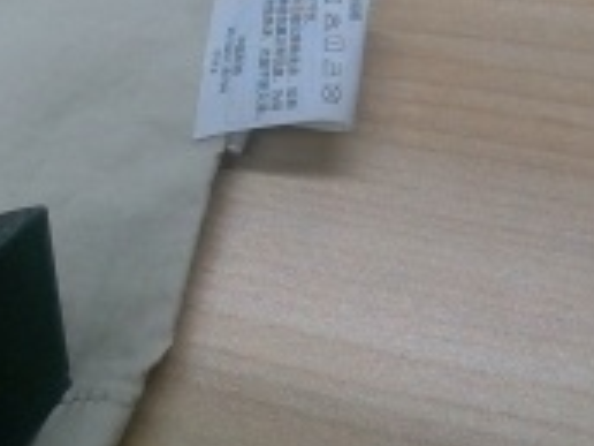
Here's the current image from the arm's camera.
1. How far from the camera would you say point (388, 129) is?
4.6 in
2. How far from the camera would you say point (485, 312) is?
4.1 in
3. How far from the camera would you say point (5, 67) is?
4.9 in
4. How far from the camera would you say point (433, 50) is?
4.8 in
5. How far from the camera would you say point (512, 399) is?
3.9 in
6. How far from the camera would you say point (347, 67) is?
4.6 in
